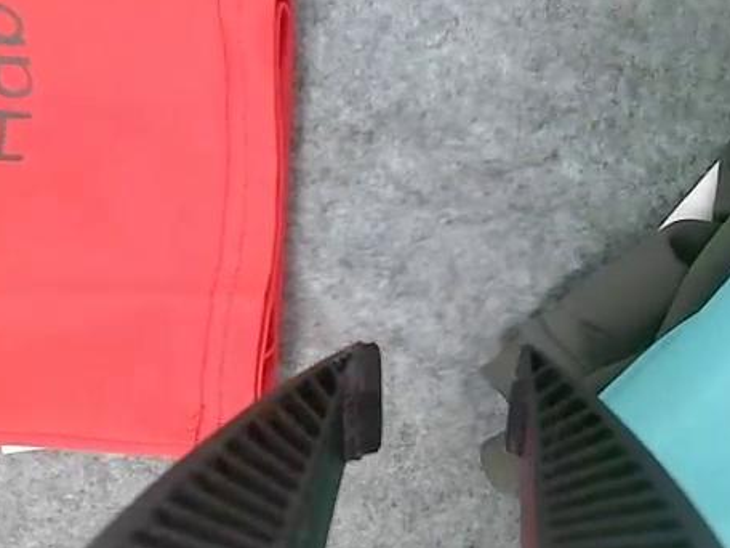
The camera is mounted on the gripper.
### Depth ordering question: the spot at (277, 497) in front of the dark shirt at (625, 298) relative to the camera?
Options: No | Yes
Yes

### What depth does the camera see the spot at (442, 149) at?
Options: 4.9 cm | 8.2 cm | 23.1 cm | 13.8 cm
23.1 cm

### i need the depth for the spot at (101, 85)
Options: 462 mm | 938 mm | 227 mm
227 mm

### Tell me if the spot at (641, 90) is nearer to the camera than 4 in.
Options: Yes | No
No

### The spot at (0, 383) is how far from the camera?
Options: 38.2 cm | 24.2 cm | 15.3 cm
24.2 cm

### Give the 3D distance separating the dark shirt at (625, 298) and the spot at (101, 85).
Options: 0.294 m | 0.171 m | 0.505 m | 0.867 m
0.171 m

